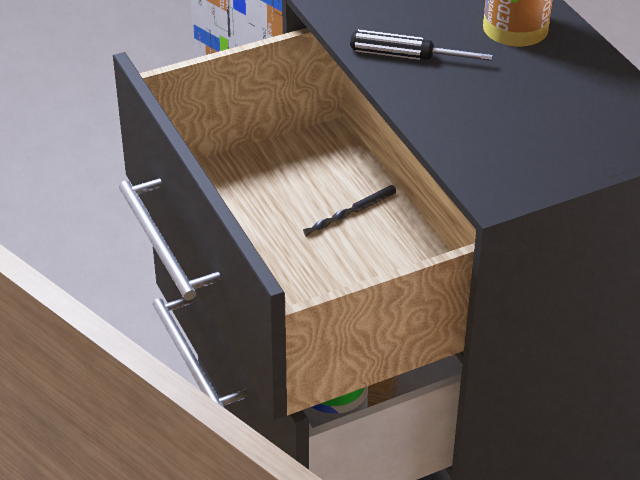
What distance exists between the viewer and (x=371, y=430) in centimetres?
126.8

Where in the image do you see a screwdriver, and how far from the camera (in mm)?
[403, 46], 1293 mm

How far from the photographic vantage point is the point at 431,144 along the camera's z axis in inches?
47.87

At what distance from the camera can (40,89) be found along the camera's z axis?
342.3 centimetres

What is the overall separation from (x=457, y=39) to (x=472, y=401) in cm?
32.4

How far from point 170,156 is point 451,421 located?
34.3cm

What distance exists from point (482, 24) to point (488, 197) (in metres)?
0.241

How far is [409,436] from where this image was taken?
4.264 ft

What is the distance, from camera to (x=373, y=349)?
1.199m

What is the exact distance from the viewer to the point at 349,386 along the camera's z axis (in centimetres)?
121.5

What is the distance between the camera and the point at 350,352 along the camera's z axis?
1.188m

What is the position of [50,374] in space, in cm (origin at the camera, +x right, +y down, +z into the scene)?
(-21.7, 10.8, 118.6)

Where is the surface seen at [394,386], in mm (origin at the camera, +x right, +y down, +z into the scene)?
(70, 139, 1395)

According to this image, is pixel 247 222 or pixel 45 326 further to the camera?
pixel 247 222

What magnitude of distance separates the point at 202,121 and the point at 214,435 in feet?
1.482

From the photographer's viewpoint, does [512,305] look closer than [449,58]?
Yes

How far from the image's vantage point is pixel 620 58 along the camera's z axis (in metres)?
1.306

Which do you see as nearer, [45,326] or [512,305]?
[45,326]
